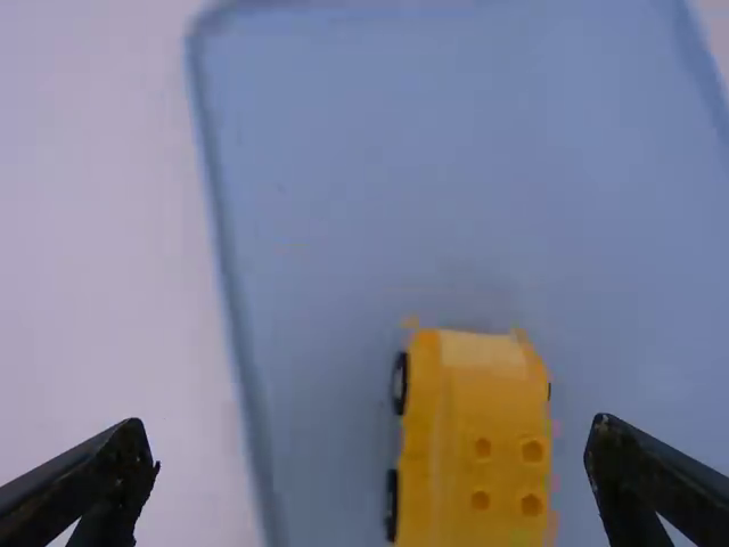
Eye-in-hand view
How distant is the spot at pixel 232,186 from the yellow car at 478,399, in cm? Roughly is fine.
It comes to 15 centimetres.
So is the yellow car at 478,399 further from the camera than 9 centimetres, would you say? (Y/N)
Y
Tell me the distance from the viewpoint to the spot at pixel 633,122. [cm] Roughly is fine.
That's 22 centimetres.
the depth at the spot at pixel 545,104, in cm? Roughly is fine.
22 centimetres, roughly.
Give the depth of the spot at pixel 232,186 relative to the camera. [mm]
Close to 211 millimetres.
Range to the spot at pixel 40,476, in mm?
I'd estimate 68 millimetres.
